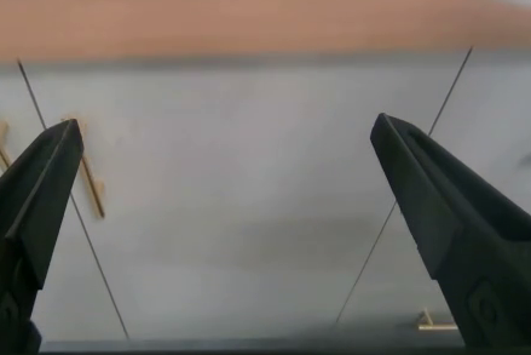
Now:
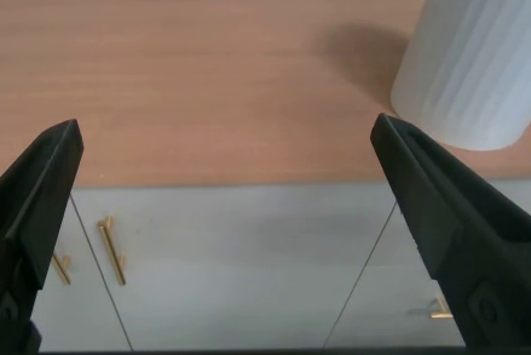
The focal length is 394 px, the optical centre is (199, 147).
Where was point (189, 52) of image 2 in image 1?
out of view
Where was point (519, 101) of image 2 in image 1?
out of view
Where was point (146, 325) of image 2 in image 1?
[131, 274]
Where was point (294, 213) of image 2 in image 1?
[326, 69]
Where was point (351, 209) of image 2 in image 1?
[405, 62]
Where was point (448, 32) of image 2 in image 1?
out of view
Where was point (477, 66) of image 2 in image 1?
out of view
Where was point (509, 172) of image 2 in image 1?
out of view
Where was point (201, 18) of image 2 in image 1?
out of view
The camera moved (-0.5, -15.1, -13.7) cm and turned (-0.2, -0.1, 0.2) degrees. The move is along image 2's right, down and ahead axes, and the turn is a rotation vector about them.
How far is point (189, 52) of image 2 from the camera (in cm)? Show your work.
In image 1: out of view, so can't triangulate
Depth by eye ≈ 59.5 cm
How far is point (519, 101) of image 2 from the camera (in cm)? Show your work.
In image 1: out of view, so can't triangulate
Depth by eye ≈ 38.1 cm
